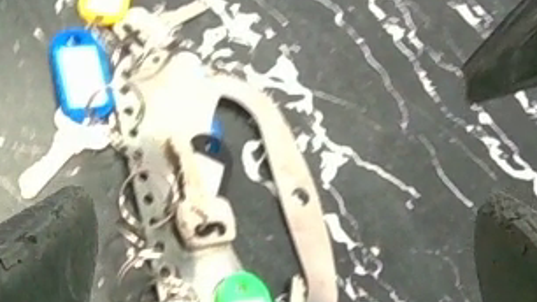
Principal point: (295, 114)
[request] I need the 3D location of the blue-tagged key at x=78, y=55 in the camera's coordinate frame (x forward, y left, z up). What is it in m?
[reply] 0.323, 0.092, 0.025
[request] What are the camera-frame x, y, z coordinates of the green tag, in m? The axes are x forward, y left, z up.
[reply] 0.291, 0.019, -0.071
